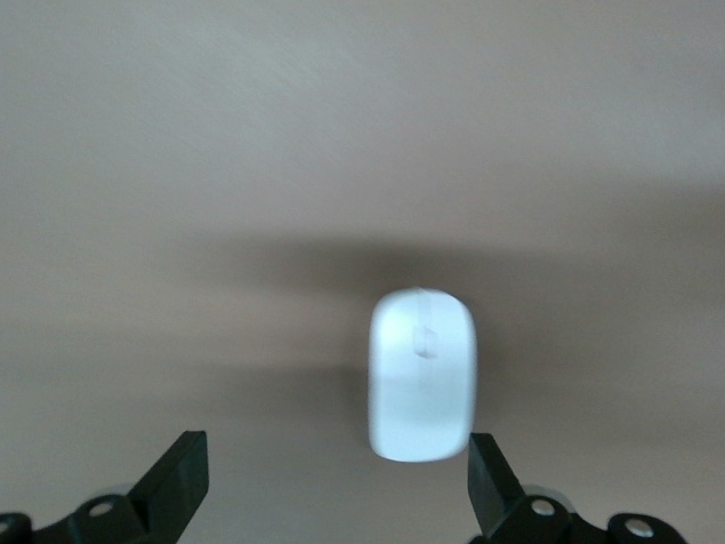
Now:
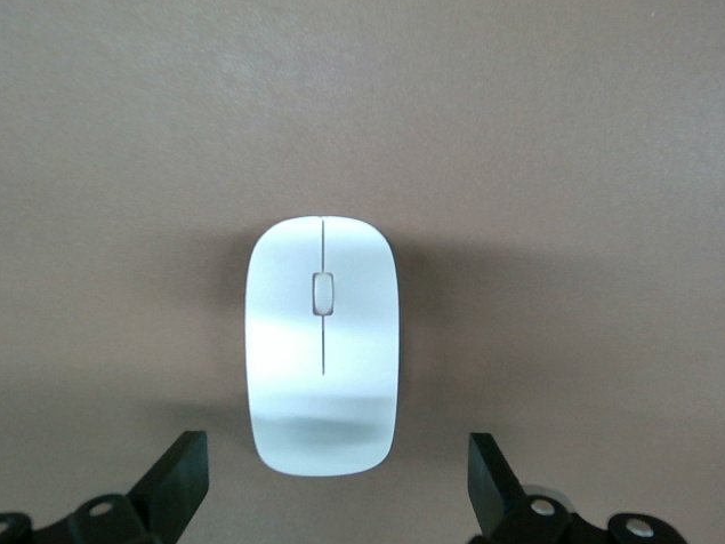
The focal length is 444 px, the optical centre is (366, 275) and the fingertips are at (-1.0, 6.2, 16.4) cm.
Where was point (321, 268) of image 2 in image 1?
[427, 327]
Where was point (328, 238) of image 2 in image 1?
[431, 308]
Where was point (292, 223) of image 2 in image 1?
[407, 297]
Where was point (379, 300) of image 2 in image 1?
[460, 345]
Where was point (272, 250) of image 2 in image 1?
[396, 317]
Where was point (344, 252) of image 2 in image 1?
[441, 319]
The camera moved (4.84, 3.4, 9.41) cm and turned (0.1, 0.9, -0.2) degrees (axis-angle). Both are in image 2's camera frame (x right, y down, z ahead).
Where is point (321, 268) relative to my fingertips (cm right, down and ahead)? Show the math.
In image 1: (427, 327)
Lens distortion: small
Without the rotation = (427, 327) rotated by (-0.1, -0.9, 0.2) degrees = (420, 328)
Shift in x = 420 − 321 = 99 px
Pixels from centre = 420 − 366 = 54 px
Depth = (focal length × move right − pixels from centre × move ahead) ÷ shift = (444 × 4.84 − 54 × 9.41) ÷ 99 = (2148.96 − 508.14) ÷ 99 = 1640.82 ÷ 99 = 16.6 cm
Right of the camera = (x − centre x) × depth ÷ focal length = (321 − 366) × 16.6 ÷ 444 = -1.7 cm
Down from the camera = (y − centre y) × depth ÷ focal length = (268 − 275) × 16.6 ÷ 444 = -0.3 cm
Offset = (right, down, depth) − fingertips = (-1.7, -0.3, 16.6) − (-1.0, 6.2, 16.4) = (-0.7, -6.5, 0.2) cm
Between the fingers? no
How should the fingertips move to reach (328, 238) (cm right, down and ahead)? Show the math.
In image 1: (431, 308)
Lens distortion: small
Without the rotation = (431, 308) rotated by (-0.1, -0.9, 0.2) degrees = (424, 309)
Shift in x = 424 − 328 = 96 px
Pixels from centre = 424 − 366 = 58 px
Depth = (focal length × move right − pixels from centre × move ahead) ÷ shift = (444 × 4.84 − 58 × 9.41) ÷ 96 = (2148.96 − 545.78) ÷ 96 = 1603.18 ÷ 96 = 16.7 cm
Right of the camera = (x − centre x) × depth ÷ focal length = (328 − 366) × 16.7 ÷ 444 = -1.4 cm
Down from the camera = (y − centre y) × depth ÷ focal length = (238 − 275) × 16.7 ÷ 444 = -1.4 cm
Offset = (right, down, depth) − fingertips = (-1.4, -1.4, 16.7) − (-1.0, 6.2, 16.4) = (-0.4, -7.6, 0.3) cm
Between the fingers? no
